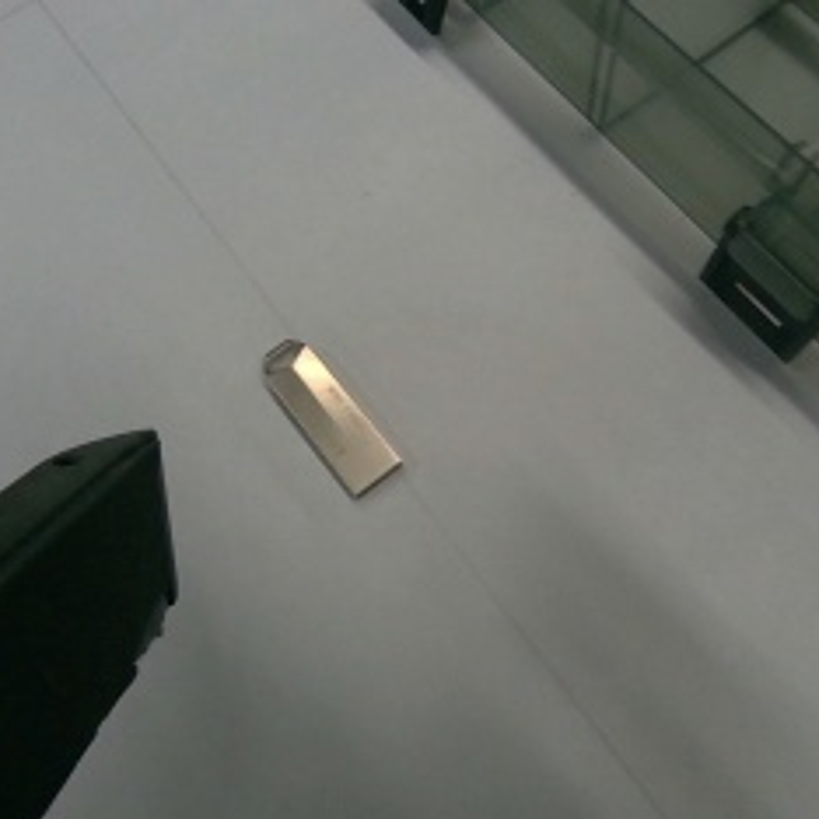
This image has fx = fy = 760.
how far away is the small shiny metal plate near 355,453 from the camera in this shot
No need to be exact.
Roughly 0.16m

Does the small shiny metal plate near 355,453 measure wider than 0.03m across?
No

